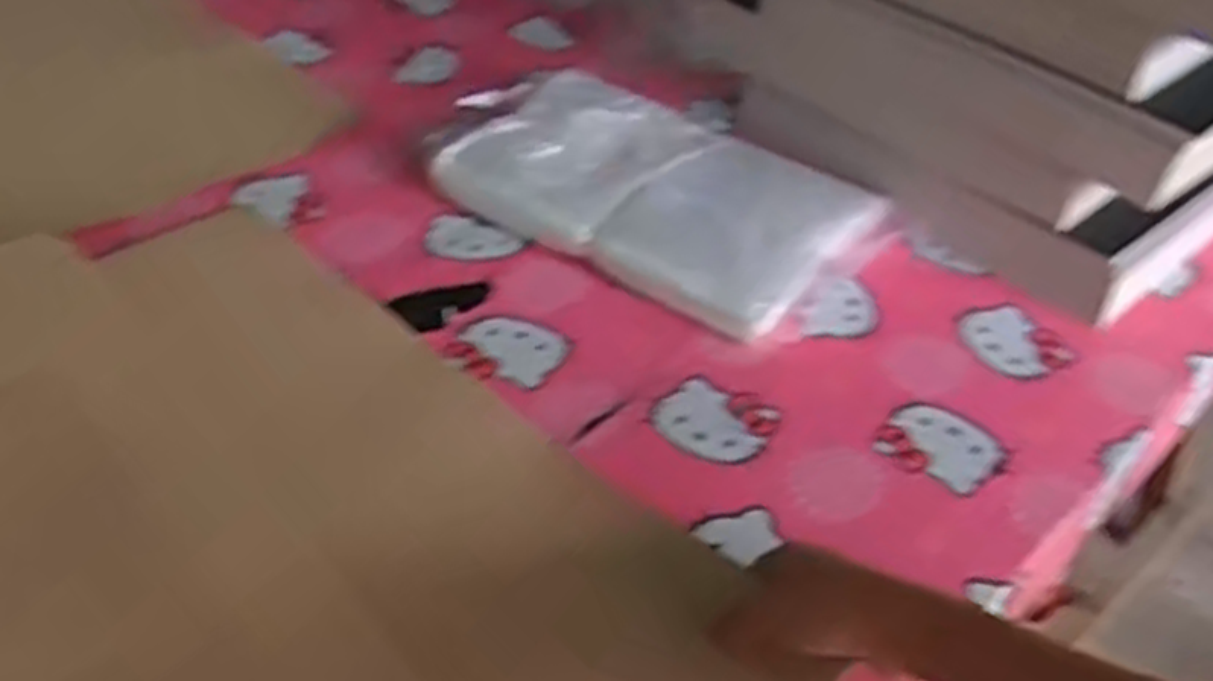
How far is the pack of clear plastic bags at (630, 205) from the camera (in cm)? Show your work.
Edges: (458, 103), (829, 261)
Physical span ~ 33.5 cm
Apparent span = sqrt((829 - 458)**2 + (261 - 103)**2) = 403 px
Focal length ~ 1160 px
Distance = focal length * physical span / apparent span = 1160 * 33.5 / 403 = 96.4 cm
